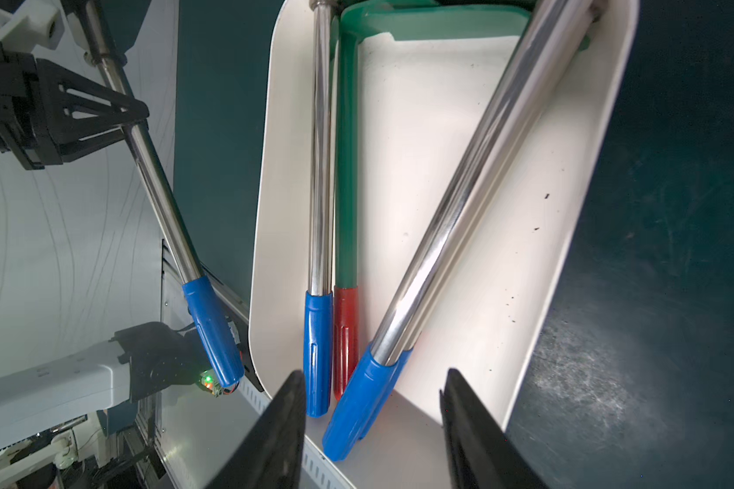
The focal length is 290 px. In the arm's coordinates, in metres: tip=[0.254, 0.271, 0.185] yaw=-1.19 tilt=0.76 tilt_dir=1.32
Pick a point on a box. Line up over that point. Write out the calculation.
Box: pixel (558, 184)
Going straight down, the gripper lands at: (499, 285)
Gap right in the image ≈ 0.037 m
Gap up in the image ≈ 0.071 m
Image right, in the arm's axes = (cos(yaw), sin(yaw)) = (cos(-1.19), sin(-1.19)) = (0.372, -0.928)
Image up, in the arm's axes = (-sin(yaw), cos(yaw)) = (0.928, 0.372)
Move = gap right × image right + gap up × image up = 0.037 × (0.372, -0.928) + 0.071 × (0.928, 0.372) = (0.080, -0.008) m
Goal = tip + move = (0.254, 0.271) + (0.080, -0.008) = (0.334, 0.263) m
Length of the move = √(0.080² + (-0.008)²) = 0.080 m
Already lined up (within 0.02 m)? 0.080 ≥ 0.02, so no
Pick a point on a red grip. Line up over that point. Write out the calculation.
Red grip: pixel (346, 332)
Going straight down, the gripper lands at: (499, 285)
Gap right in the image ≈ -0.133 m
Gap up in the image ≈ -0.060 m
Image right, in the arm's axes = (cos(yaw), sin(yaw)) = (cos(-1.19), sin(-1.19)) = (0.372, -0.928)
Image up, in the arm's axes = (-sin(yaw), cos(yaw)) = (0.928, 0.372)
Move = gap right × image right + gap up × image up = -0.133 × (0.372, -0.928) + (-0.060) × (0.928, 0.372) = (-0.105, 0.101) m
Goal = tip + move = (0.254, 0.271) + (-0.105, 0.101) = (0.149, 0.372) m
Length of the move = √((-0.105)² + 0.101²) = 0.146 m
Already lined up (within 0.02 m)? 0.146 ≥ 0.02, so no
